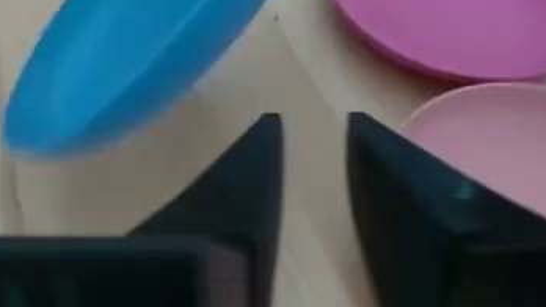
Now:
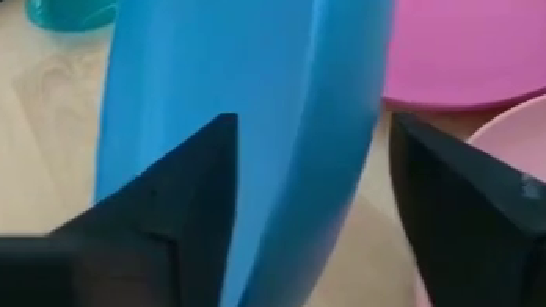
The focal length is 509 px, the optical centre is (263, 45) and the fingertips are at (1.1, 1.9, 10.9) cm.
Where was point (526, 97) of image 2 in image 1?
[485, 80]
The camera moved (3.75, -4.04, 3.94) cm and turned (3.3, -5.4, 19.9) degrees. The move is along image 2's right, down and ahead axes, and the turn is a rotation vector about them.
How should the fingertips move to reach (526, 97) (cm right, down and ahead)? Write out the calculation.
Match in image 1: (485, 80)
Lens distortion: small
Corrected for the turn = (485, 80) rotated by (-3.3, 5.4, -19.9) degrees = (548, 21)
Shift in y = 21 - 97 = -76 px
Pixels from centre = 21 - 45 = -24 px
Depth = (focal length * move down - pixels from centre * move ahead) / shift = (509 * (-4.04) - (-24) * 3.94) / (-76) = (-2056.36 - (-94.56)) / (-76) = -1961.8 / (-76) = 25.8 cm
Right of the camera = (x - centre x) * depth / focal length = (526 - 263) * 25.8 / 509 = 13.3 cm
Down from the camera = (y - centre y) * depth / focal length = (97 - 45) * 25.8 / 509 = 2.6 cm
Offset = (right, down, depth) - fingertips = (13.3, 2.6, 25.8) - (1.1, 1.9, 10.9) = (12.2, 0.7, 14.9) cm
Between the fingers? no
